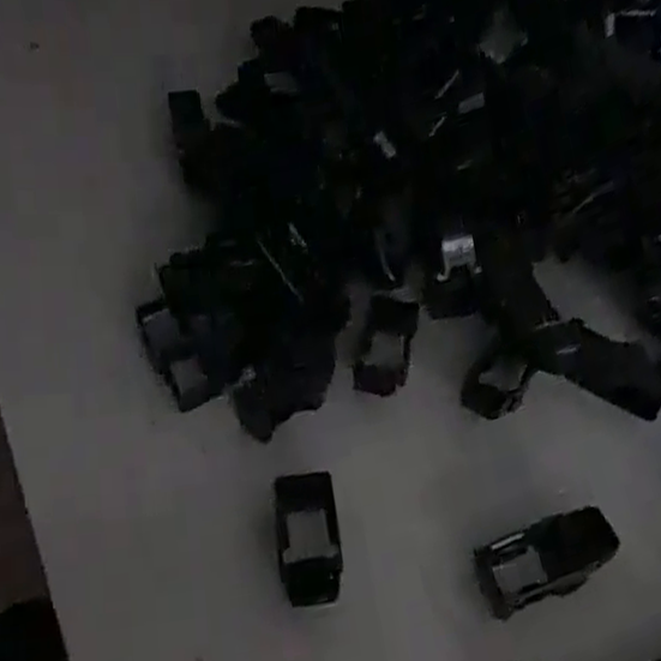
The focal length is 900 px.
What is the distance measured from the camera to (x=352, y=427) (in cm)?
37.0

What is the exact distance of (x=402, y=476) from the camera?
355mm

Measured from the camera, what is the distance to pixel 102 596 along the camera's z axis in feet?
1.120

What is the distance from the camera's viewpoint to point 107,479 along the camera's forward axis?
14.37 inches

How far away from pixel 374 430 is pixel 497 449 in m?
0.050

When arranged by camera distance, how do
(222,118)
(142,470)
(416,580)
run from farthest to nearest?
(222,118) > (142,470) > (416,580)

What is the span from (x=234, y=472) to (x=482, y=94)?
0.205 metres

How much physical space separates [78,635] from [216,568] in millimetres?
53

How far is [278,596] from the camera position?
13.28 inches

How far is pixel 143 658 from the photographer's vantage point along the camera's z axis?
1.084ft

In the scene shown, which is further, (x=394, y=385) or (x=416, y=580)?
(x=394, y=385)

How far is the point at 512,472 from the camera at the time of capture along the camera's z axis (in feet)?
1.155

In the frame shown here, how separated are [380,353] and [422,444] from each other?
45mm

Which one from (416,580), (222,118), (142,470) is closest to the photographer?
(416,580)

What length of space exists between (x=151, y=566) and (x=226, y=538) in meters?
0.029

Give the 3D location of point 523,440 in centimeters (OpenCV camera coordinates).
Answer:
(7.8, 4.4, 36.2)

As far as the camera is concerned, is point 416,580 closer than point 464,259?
Yes

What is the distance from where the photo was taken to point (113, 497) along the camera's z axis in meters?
0.362

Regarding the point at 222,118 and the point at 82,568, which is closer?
the point at 82,568

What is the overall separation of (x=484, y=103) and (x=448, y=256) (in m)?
0.083

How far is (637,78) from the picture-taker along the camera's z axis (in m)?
0.380

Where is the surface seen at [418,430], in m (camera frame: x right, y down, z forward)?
(0.036, 0.040, 0.369)

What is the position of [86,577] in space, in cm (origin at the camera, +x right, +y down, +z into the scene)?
(-9.1, 9.2, 34.5)
